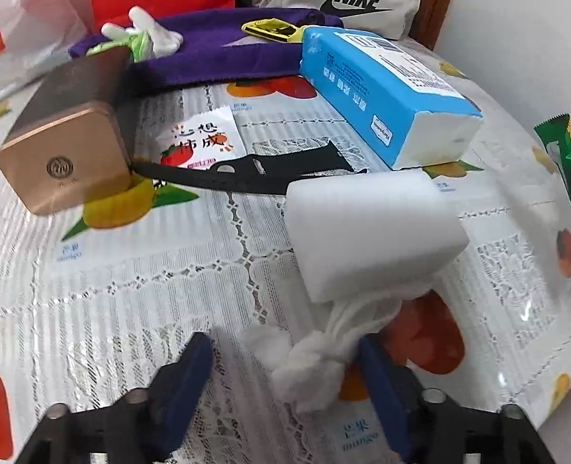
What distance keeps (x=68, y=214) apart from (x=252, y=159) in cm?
12.7

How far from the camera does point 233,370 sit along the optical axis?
0.11 metres

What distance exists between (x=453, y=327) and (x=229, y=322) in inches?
4.64

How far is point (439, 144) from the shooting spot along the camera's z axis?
0.19 meters

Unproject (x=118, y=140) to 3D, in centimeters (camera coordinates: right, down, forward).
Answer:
(-9.2, -5.3, 14.0)

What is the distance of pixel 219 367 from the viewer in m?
0.11

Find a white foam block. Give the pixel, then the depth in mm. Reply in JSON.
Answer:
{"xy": [373, 233], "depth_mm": 120}

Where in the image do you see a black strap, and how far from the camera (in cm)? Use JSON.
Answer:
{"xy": [252, 173], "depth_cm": 17.9}

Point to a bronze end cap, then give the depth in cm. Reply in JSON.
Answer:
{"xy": [68, 164], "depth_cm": 13.2}

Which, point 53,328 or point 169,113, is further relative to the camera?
point 169,113

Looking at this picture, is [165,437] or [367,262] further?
[367,262]

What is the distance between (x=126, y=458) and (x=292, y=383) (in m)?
0.07

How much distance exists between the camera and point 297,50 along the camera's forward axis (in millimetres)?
251

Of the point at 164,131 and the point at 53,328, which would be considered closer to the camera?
the point at 53,328

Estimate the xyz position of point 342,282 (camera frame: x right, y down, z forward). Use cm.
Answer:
(2.3, 2.0, 11.4)

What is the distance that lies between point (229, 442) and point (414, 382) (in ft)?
0.25

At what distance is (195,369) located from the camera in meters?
0.09

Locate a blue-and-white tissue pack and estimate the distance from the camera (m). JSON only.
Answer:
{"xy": [381, 90], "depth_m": 0.175}

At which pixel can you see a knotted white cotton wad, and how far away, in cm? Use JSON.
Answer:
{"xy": [311, 371], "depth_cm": 10.2}

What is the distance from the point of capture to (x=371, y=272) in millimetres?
116

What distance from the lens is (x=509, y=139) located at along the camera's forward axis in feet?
0.95

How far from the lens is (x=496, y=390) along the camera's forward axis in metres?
0.11
